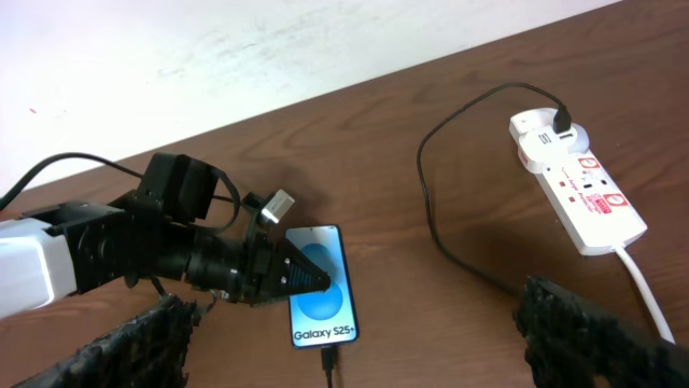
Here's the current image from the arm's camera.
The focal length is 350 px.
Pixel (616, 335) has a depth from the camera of 6.4 cm.
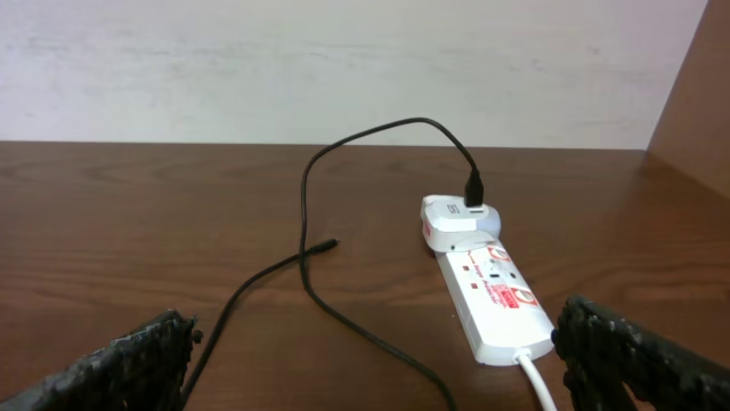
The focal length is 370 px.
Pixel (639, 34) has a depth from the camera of 53.5 cm.
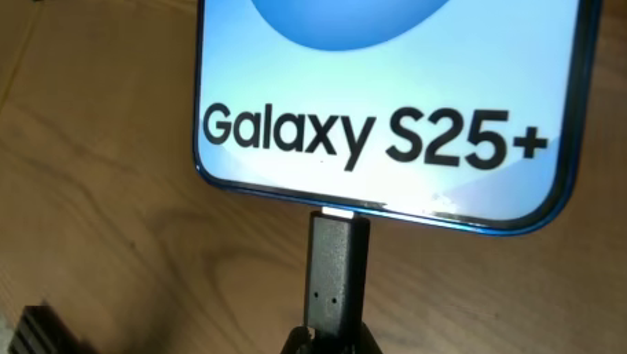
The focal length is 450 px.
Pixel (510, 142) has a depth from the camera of 6.9 cm.
